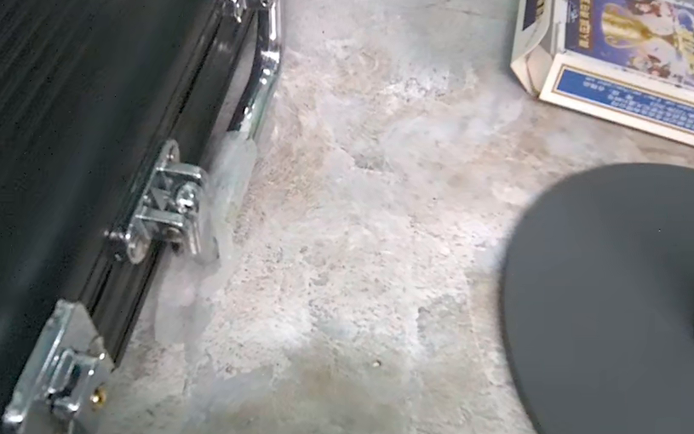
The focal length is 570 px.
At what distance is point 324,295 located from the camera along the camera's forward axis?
0.187 m

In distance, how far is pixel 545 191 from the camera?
0.222 m

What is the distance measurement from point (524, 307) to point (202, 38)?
13.2 centimetres

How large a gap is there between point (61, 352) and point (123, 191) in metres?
0.040

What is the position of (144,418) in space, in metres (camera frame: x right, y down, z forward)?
(-0.058, 0.054, 0.159)

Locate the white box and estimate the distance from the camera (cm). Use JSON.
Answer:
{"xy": [650, 67], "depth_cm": 23.7}

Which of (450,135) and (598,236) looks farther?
(450,135)

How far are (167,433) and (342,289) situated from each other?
68mm

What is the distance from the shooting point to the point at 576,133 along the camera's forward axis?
24.2cm

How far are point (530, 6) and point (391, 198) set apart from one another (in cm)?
11.5

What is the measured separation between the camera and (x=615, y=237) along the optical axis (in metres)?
0.211

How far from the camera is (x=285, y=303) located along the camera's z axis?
0.184m

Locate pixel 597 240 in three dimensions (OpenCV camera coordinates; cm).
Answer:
(8.9, 0.8, 20.9)

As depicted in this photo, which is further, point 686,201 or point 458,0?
point 458,0

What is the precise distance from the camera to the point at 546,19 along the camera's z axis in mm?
246

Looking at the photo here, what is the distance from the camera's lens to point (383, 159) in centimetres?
22.1

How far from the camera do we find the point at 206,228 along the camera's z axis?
6.79 inches

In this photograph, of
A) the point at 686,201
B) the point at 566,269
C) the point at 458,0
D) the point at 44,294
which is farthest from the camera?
the point at 458,0
